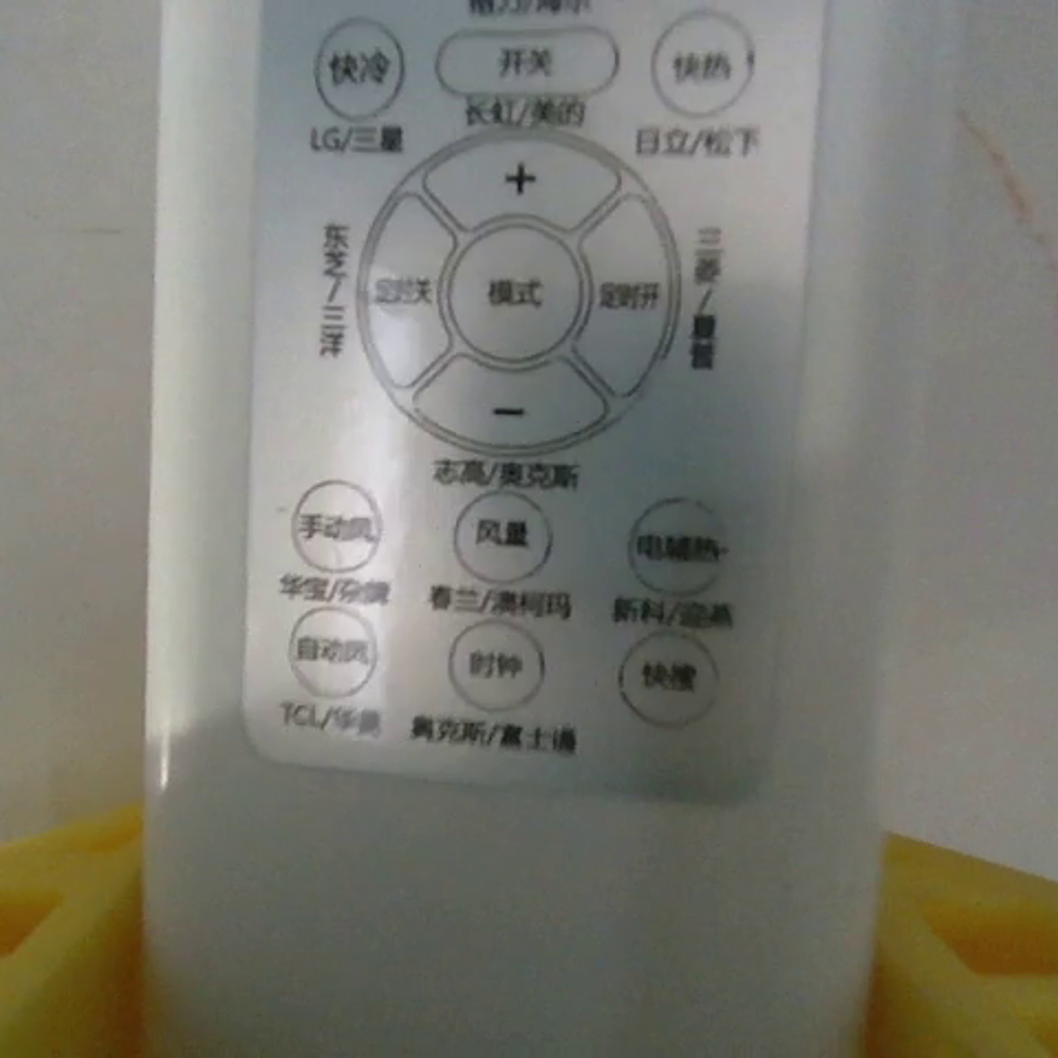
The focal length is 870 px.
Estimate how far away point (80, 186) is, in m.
0.075
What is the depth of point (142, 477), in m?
0.082
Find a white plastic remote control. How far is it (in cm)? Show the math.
Position in the image: (534, 281)
Edges: (156, 521), (881, 533)
Apparent span = sqrt((881 - 156)**2 + (533 - 521)**2) = 725 px
Actual span ~ 5.1 cm
Depth = focal length * actual span / apparent span = 870 * 5.1 / 725 = 6.1 cm
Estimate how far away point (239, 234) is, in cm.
6.0
